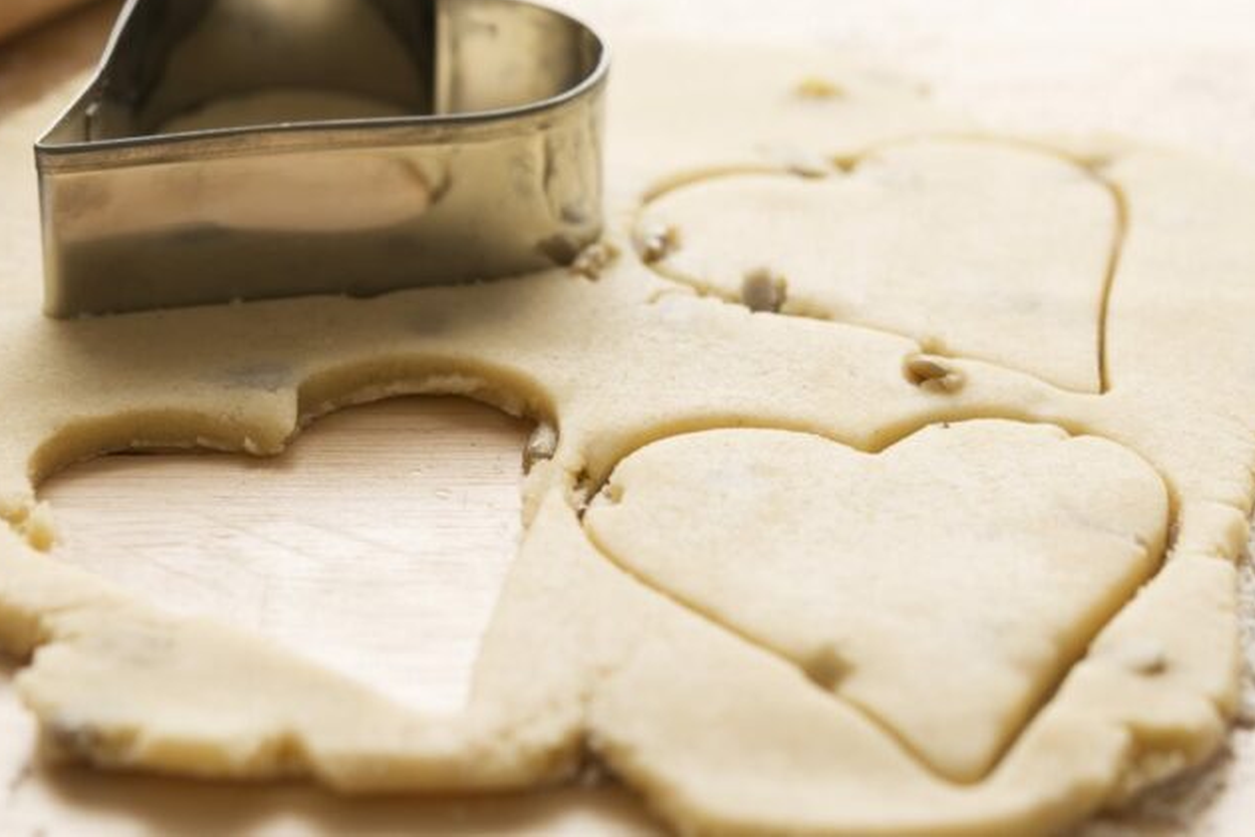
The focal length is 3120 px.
The heart-shaped cutout hole appears at a camera distance of 34.3 centimetres.
The depth of the heart-shaped cookie located at 899,562 is 32.7 centimetres.
